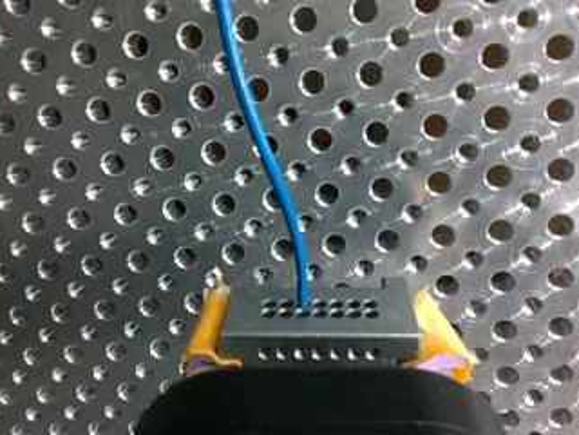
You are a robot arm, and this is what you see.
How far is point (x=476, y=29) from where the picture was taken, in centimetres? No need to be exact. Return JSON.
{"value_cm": 18}

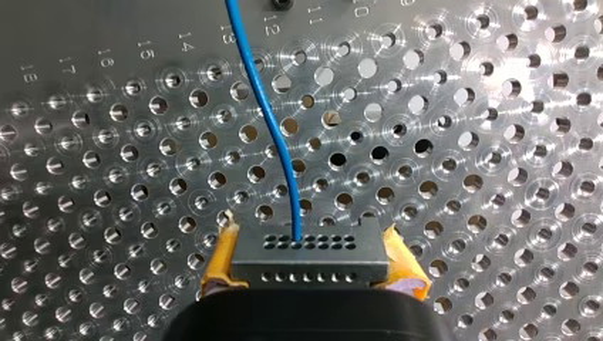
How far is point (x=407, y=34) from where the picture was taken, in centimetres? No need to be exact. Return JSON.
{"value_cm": 19}

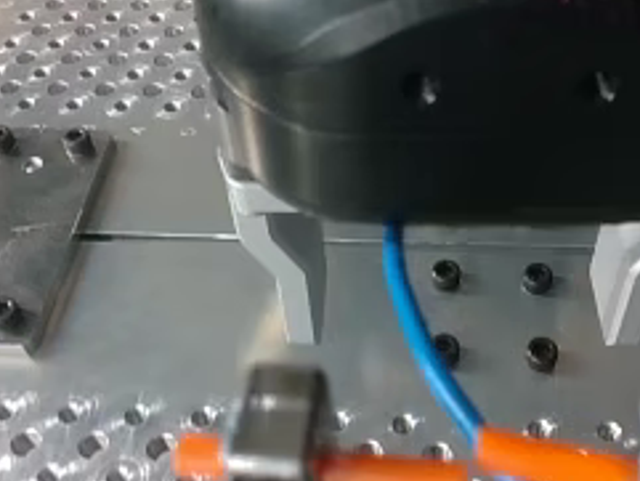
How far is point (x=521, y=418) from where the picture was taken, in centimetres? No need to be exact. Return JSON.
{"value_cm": 23}

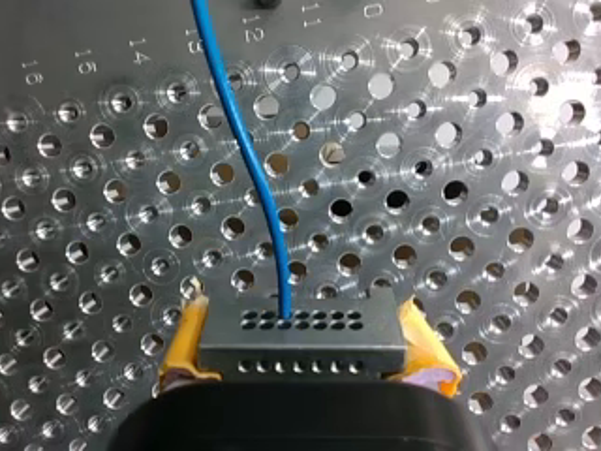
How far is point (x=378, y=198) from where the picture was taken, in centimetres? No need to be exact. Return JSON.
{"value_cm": 20}

